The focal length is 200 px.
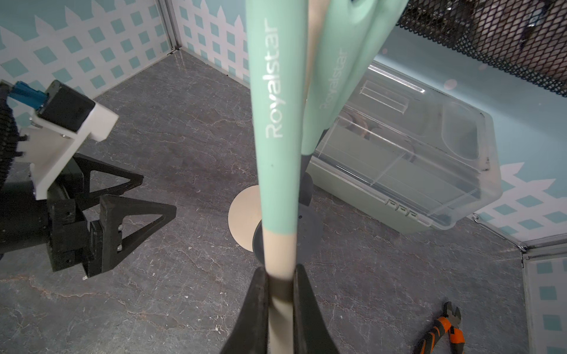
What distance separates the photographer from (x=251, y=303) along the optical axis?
0.233ft

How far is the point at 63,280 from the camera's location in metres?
0.333

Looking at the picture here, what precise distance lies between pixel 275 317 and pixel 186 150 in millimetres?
476

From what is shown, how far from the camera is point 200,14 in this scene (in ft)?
1.956

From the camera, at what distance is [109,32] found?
0.542 m

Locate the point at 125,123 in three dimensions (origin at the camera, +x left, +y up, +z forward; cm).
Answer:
(38.9, 11.4, 50.3)

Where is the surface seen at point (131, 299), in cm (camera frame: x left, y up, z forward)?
(25.0, -20.2, 33.4)

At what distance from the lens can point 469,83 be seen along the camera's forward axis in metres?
0.388

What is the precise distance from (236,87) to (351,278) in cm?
57.9

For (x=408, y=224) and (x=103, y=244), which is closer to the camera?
(x=103, y=244)

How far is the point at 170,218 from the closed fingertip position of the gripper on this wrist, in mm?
200

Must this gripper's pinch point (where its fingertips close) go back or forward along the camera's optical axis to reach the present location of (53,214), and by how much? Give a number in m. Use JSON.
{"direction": "forward", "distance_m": 0.074}

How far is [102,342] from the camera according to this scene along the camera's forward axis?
0.304 metres

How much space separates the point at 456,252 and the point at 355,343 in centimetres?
32.9

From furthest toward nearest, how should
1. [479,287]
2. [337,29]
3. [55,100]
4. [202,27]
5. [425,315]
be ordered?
1. [202,27]
2. [479,287]
3. [425,315]
4. [55,100]
5. [337,29]

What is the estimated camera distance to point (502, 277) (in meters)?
0.460

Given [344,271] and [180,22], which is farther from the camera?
[180,22]

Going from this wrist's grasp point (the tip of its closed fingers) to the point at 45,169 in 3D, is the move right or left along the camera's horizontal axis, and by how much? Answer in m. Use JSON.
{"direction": "left", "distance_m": 0.205}

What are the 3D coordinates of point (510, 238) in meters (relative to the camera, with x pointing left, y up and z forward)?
(-0.605, -0.164, 0.518)

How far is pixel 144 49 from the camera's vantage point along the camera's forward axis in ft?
2.095

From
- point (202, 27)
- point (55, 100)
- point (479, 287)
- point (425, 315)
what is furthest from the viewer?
point (202, 27)

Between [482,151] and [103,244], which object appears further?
[482,151]

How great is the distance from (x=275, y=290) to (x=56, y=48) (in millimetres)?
725

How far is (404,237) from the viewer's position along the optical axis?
470 mm

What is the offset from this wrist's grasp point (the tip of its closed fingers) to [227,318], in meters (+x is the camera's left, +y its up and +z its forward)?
(0.090, -0.187, 0.246)

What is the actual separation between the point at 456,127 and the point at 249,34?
17.14 inches

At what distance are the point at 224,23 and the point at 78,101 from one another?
0.524m
